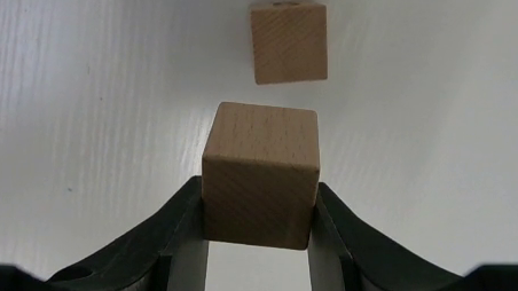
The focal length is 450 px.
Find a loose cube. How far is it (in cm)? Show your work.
Location: (289, 44)
Edge pixels: (287, 3), (291, 82)
Span in the image = √((291 - 287)² + (82 - 3)²) = 79 px
True span ≈ 3.1 cm
Depth = focal length × true span / span in the image = 450 × 3.1 / 79 = 17.7 cm
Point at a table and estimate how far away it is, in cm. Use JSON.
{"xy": [484, 80], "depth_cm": 21.7}
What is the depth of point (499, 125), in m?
0.225
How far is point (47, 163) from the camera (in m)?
0.218
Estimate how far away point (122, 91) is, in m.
0.209
